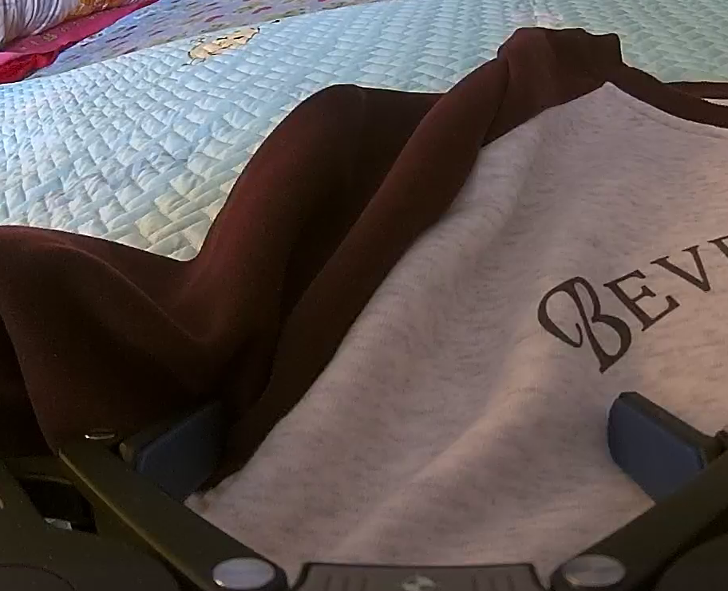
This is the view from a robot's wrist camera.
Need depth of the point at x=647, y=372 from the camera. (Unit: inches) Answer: 5.3 inches, roughly.
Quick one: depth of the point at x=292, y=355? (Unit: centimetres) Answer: 14.3 centimetres.
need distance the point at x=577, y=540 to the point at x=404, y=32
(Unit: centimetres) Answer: I'd say 43.9 centimetres.
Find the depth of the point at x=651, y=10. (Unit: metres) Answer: Looks like 0.414 metres.
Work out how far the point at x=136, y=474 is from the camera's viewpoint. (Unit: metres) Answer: Approximately 0.085 metres.
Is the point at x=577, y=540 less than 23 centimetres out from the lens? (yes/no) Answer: Yes
